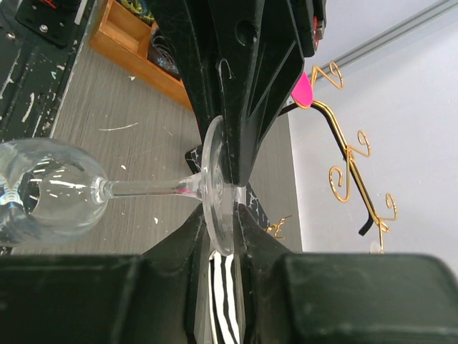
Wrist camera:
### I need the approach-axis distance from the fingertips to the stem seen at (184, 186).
0.6 cm

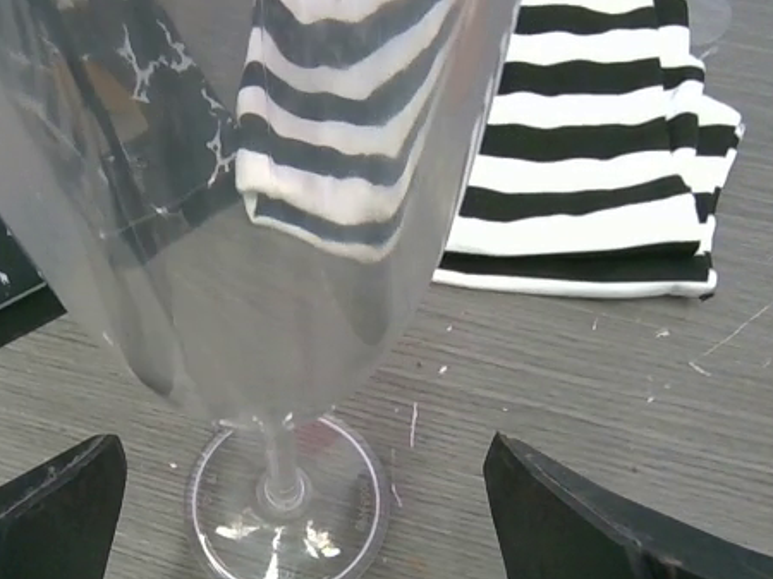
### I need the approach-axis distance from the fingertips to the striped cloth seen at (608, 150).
16.6 cm

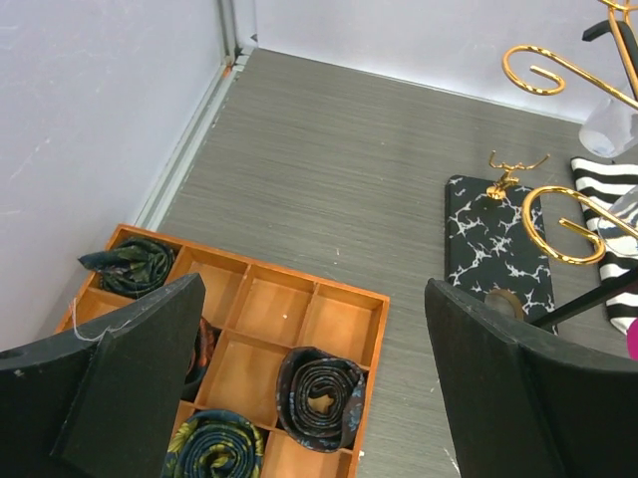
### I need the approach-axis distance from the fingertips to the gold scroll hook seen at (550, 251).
5.4 cm

